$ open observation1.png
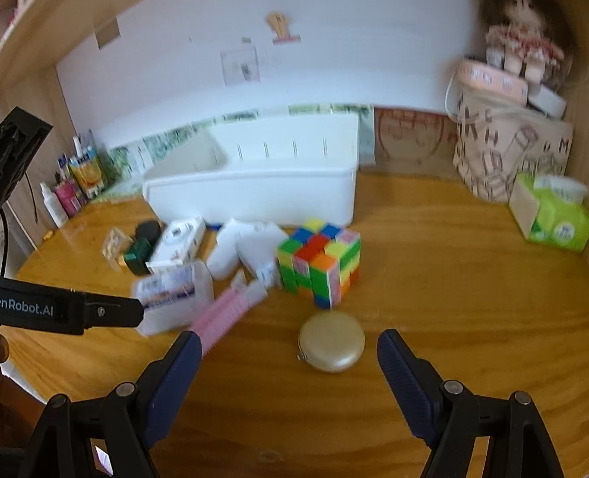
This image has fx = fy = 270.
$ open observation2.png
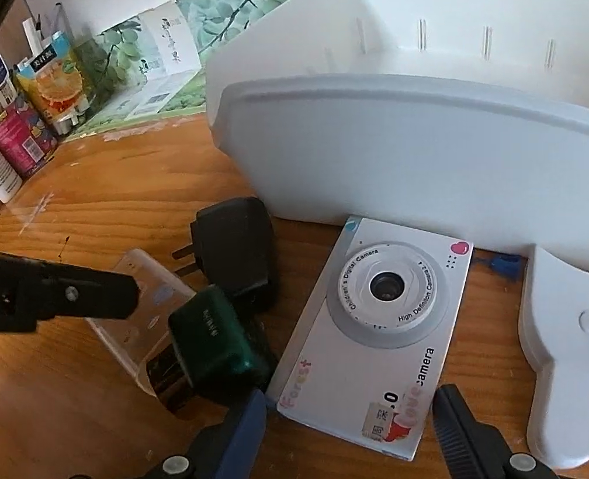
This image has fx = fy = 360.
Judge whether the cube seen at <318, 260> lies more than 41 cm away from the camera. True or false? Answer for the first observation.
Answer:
False
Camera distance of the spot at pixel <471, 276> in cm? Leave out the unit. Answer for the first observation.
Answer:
24.3
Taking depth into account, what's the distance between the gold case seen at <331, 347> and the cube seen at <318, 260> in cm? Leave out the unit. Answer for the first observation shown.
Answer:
6.9
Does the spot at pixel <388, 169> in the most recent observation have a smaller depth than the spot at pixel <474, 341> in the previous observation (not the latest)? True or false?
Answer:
True
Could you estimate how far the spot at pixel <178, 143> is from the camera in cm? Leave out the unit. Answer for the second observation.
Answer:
28.6
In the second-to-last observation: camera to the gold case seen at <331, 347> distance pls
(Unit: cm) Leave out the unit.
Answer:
19.1
